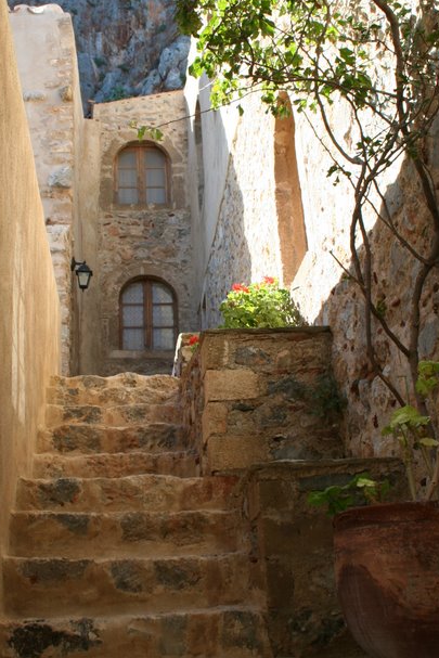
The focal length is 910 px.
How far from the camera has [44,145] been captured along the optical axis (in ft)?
32.3

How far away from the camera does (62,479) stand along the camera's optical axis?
13.1 feet

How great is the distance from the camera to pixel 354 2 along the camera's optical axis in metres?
3.86

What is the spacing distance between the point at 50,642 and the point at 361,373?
1861mm

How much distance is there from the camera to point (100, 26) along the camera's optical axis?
2039 centimetres

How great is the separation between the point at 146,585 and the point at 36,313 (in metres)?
1.90

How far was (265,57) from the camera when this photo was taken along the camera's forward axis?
3423 millimetres

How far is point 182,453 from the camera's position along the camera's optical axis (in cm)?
464

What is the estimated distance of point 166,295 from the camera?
12661 mm

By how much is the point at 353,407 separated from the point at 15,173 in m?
1.88

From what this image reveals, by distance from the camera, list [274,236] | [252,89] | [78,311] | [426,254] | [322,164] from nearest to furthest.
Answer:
[426,254]
[252,89]
[322,164]
[274,236]
[78,311]

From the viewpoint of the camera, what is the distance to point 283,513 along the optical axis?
3.29m

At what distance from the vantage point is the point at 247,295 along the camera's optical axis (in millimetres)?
5787

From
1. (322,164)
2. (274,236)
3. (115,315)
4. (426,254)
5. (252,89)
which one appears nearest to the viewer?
(426,254)

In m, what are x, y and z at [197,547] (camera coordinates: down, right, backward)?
(0.88, -0.09, -3.70)

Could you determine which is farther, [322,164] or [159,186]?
[159,186]

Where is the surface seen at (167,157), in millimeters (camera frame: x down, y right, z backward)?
(-2505, -762, -13316)

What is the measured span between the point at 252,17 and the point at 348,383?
1851 millimetres

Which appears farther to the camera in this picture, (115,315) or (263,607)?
(115,315)

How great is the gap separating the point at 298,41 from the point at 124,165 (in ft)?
32.7

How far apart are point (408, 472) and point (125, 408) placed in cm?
336

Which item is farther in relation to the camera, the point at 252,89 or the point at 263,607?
the point at 252,89

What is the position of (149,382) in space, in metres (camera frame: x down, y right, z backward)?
(0.35, -0.46, -6.01)
